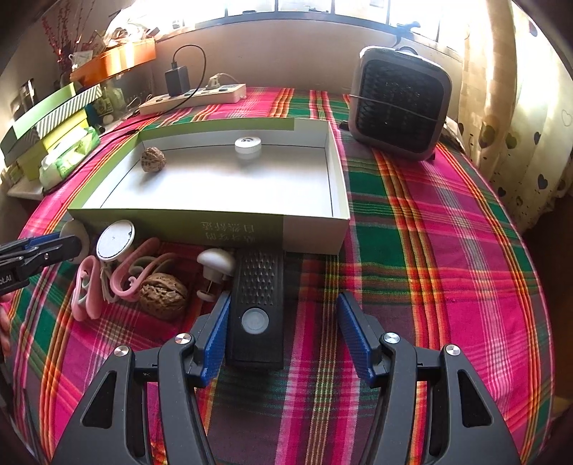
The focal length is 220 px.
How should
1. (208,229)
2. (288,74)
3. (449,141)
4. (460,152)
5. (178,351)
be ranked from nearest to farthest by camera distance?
(178,351), (208,229), (460,152), (449,141), (288,74)

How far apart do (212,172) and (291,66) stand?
44.9 cm

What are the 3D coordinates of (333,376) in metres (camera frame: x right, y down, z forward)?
(0.026, 0.073, 0.100)

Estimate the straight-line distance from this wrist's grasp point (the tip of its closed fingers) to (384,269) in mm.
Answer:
71

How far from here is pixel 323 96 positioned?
39.7 cm

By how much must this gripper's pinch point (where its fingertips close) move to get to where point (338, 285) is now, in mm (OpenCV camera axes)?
(33, -8, 5)

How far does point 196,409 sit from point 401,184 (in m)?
0.241

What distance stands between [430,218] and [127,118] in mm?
650

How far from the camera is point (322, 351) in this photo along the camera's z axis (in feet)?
0.360

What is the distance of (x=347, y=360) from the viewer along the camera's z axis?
0.348 feet

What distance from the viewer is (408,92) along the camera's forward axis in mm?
170

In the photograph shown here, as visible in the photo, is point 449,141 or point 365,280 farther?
point 449,141

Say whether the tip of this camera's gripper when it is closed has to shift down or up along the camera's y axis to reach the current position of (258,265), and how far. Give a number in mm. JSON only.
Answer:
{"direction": "up", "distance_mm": 23}

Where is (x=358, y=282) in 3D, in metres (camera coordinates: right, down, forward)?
(0.048, 0.027, 0.136)

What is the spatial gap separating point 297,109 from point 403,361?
379 mm

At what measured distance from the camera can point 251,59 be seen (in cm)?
42.7

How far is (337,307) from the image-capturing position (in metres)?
0.120

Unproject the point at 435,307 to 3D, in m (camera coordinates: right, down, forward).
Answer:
(0.104, 0.046, 0.122)

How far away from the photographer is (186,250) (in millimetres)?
148

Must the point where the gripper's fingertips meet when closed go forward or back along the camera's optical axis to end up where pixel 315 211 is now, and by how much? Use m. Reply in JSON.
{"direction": "forward", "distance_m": 0.041}

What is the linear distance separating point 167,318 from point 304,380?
0.083 metres

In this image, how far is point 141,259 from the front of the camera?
0.408ft

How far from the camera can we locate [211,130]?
0.220m

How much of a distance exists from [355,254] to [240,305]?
8.7 centimetres

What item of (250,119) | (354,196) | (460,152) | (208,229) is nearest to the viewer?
(208,229)

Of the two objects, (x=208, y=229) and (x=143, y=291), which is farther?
(x=208, y=229)

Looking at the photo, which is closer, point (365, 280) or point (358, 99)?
point (365, 280)
